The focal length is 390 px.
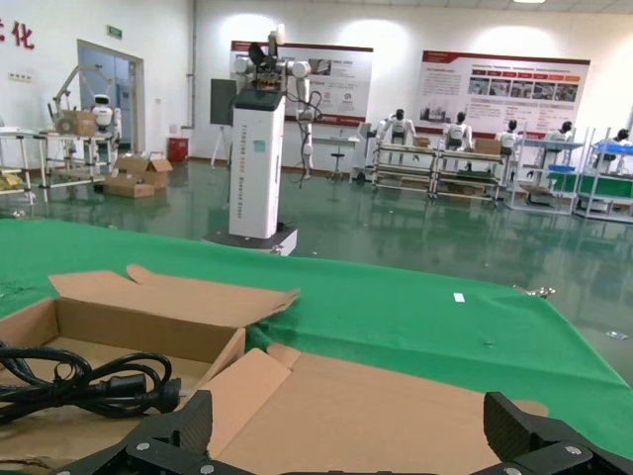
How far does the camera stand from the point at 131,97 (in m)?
6.059

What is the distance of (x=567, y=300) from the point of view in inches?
109.49

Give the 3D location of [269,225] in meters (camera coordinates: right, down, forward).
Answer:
(-0.342, -0.103, 2.711)

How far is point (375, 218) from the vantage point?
455.7 centimetres

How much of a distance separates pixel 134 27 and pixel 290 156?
2990mm

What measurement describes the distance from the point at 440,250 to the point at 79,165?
452.8cm

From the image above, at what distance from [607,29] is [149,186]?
22.530 feet

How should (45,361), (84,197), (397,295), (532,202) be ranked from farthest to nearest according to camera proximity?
(532,202), (84,197), (397,295), (45,361)

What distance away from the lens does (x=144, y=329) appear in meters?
0.465

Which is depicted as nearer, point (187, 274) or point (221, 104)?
point (187, 274)

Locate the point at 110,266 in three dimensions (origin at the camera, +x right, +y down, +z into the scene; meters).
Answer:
(-0.385, 0.049, 0.711)

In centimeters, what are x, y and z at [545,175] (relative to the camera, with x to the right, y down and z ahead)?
(336.1, -95.2, 569.6)

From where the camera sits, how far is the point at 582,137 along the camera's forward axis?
5909 mm

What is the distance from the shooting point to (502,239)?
4.120m

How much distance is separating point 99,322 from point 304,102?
97.17 inches

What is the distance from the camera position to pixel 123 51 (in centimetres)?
561.6

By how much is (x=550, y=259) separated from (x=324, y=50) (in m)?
4.636

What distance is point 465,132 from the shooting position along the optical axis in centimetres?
586.1

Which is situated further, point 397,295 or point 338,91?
point 338,91

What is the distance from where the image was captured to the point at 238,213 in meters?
2.648

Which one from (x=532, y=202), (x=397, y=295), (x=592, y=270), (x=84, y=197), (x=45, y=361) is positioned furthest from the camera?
(x=532, y=202)

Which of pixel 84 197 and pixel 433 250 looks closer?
pixel 433 250

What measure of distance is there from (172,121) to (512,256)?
578.5cm
